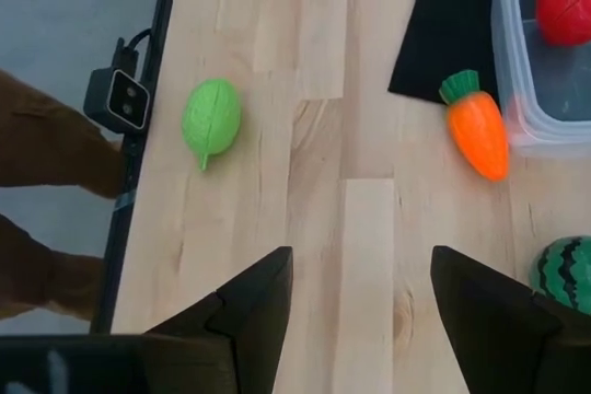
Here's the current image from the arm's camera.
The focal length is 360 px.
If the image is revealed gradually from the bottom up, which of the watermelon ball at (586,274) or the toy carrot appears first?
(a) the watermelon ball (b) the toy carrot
(a) the watermelon ball
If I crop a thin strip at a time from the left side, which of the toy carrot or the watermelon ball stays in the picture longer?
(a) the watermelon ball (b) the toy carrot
(a) the watermelon ball
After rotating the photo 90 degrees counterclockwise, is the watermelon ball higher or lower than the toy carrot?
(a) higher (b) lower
(a) higher
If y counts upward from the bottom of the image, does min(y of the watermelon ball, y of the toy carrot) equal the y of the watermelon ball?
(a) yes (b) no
(a) yes
